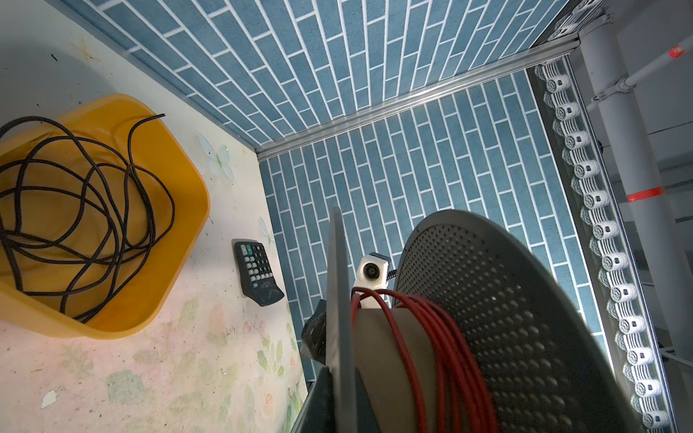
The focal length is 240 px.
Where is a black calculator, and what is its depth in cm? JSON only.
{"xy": [258, 284], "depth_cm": 54.0}
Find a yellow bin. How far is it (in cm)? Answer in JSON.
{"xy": [104, 121], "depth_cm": 28.5}
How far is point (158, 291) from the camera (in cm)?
27.0
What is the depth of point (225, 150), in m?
0.584
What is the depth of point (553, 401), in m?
0.069
